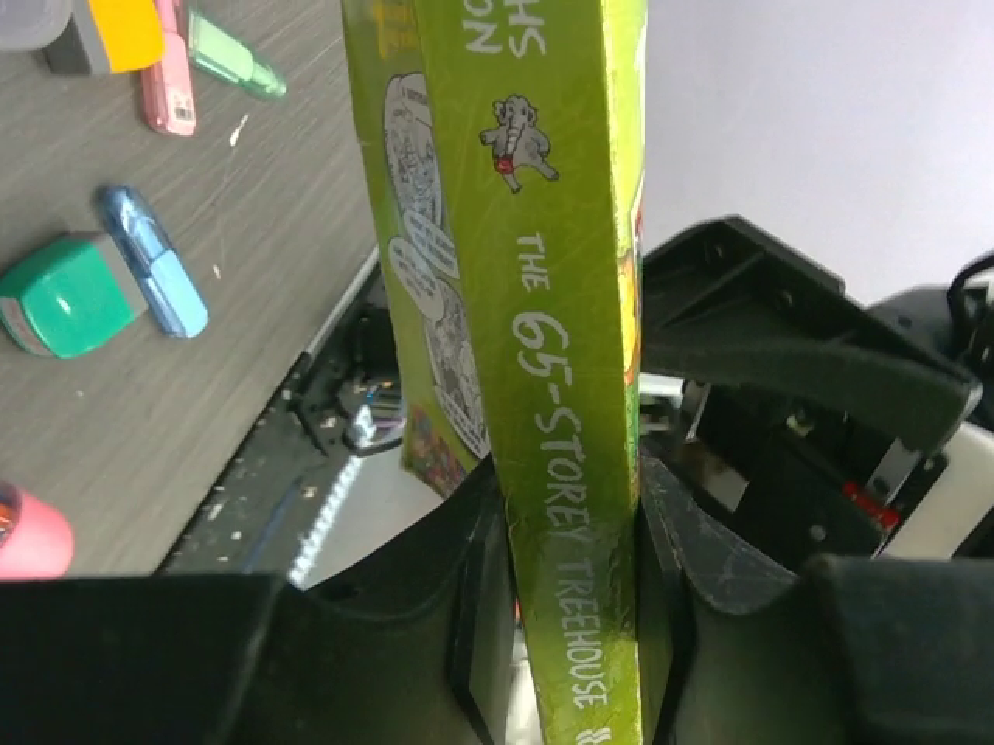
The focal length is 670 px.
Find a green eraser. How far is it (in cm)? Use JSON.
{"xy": [64, 298], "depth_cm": 28.7}
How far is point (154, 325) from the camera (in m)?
0.36
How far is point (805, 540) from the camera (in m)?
0.24
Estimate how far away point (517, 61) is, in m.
0.08
